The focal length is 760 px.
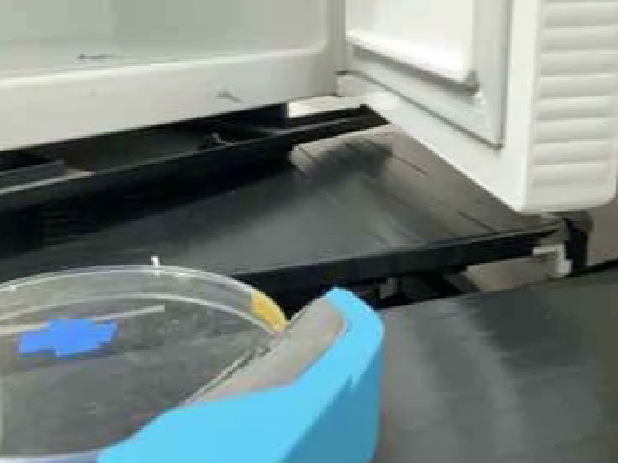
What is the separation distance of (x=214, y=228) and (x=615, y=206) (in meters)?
0.226

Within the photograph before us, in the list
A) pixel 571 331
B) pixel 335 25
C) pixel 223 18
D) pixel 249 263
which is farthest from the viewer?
pixel 223 18

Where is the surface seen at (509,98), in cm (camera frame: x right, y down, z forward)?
(7.1, -4.7, 26.7)

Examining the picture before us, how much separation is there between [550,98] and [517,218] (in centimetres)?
12.1

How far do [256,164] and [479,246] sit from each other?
0.202 meters

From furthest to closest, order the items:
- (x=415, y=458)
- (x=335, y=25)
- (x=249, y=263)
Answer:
(x=335, y=25) → (x=249, y=263) → (x=415, y=458)

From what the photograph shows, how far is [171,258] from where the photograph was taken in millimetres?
347

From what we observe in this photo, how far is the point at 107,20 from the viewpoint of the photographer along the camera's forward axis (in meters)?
0.712

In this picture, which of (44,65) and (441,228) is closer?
(441,228)

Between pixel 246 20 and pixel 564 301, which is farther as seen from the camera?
pixel 246 20

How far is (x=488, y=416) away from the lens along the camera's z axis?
195mm

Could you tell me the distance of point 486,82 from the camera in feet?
0.912

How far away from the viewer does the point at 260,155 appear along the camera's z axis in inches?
18.44

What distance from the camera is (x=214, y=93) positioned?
48.7 cm

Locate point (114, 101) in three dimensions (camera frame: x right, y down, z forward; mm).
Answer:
(-110, -74, 434)

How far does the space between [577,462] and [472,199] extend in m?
0.241

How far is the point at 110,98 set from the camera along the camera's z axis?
43.2cm

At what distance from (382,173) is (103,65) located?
17.6 centimetres

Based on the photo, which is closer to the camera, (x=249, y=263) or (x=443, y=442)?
(x=443, y=442)

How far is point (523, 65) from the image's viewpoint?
257 mm

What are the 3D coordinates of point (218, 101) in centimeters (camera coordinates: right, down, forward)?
(-5.8, -8.4, 49.0)

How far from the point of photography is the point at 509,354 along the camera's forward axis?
0.740ft

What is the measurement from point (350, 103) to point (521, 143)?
33.5 cm
